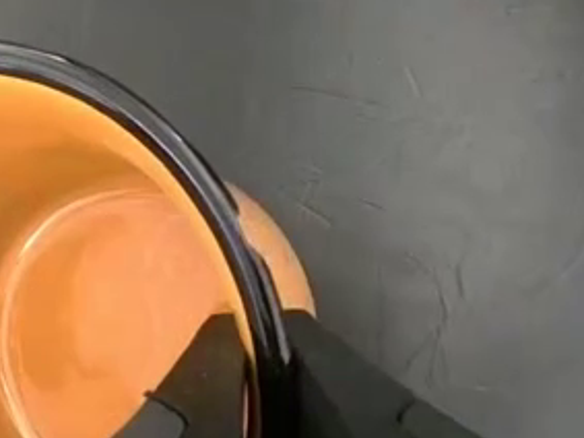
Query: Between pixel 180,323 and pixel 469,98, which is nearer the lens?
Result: pixel 180,323
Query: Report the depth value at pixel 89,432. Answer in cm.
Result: 13.7 centimeters
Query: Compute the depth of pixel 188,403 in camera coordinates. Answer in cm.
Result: 7.1 centimeters
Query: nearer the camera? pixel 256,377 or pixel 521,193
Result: pixel 256,377
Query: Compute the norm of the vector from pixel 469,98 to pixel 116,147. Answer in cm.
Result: 14.8 centimeters
